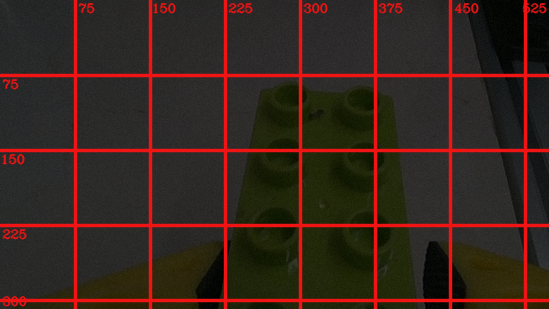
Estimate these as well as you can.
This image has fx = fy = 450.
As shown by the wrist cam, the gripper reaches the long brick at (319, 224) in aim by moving up.
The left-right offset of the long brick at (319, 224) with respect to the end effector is 0.3 cm to the left.
